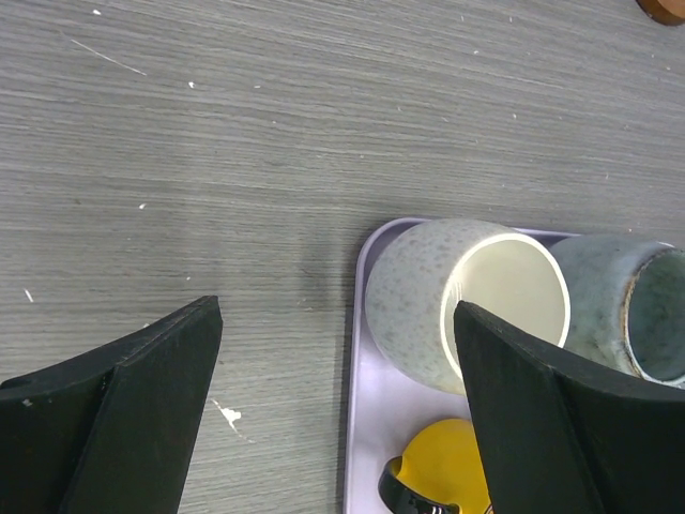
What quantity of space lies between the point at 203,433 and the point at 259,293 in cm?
8.4

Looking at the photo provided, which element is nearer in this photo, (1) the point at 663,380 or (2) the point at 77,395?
(2) the point at 77,395

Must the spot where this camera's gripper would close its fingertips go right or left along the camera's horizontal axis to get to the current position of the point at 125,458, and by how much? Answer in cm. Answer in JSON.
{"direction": "left", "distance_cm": 4.1}

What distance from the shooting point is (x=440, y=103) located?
28.5 cm

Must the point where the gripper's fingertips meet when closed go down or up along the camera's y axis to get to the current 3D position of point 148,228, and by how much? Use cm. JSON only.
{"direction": "up", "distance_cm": 3.3}

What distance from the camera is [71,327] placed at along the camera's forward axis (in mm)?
212

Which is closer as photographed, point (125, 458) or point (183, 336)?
point (125, 458)

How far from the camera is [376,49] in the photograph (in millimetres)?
268

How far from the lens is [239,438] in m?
0.242

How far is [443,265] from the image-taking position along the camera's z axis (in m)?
0.191

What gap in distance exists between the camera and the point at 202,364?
0.421 feet

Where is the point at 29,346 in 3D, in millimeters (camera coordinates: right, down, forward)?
(-156, 43, 206)

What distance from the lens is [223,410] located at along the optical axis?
23.9cm

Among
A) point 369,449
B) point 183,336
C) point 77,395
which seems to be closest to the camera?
point 77,395

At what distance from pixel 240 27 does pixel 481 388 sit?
0.754 feet

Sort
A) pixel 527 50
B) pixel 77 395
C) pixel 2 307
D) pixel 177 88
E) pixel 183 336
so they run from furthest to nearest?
pixel 527 50 > pixel 177 88 > pixel 2 307 > pixel 183 336 > pixel 77 395

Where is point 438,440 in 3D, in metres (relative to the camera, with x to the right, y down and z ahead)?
(0.057, 0.110, 0.252)

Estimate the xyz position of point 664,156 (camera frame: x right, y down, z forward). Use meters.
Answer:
(0.282, -0.090, 0.364)

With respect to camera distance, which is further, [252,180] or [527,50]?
[527,50]

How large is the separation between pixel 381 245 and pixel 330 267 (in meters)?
0.036

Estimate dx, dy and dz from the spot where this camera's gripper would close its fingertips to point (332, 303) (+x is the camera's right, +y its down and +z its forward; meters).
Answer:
(-0.004, 0.011, 0.111)

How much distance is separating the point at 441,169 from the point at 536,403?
0.727ft

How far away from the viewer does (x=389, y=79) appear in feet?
0.891

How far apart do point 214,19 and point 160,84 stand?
0.049 meters

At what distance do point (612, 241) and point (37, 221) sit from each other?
0.319 meters

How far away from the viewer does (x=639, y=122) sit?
35.3cm

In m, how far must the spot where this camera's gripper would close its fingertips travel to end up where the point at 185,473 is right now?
0.069
